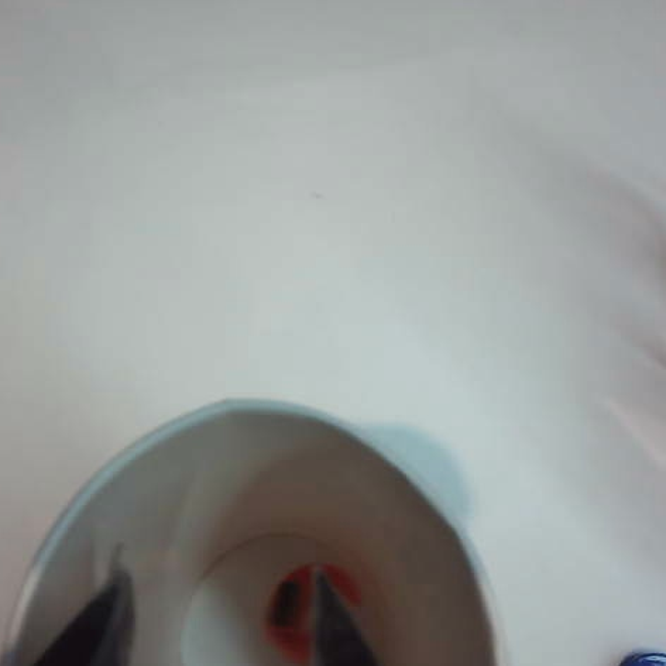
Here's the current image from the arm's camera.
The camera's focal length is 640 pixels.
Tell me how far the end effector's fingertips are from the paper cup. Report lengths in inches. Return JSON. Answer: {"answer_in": 2}
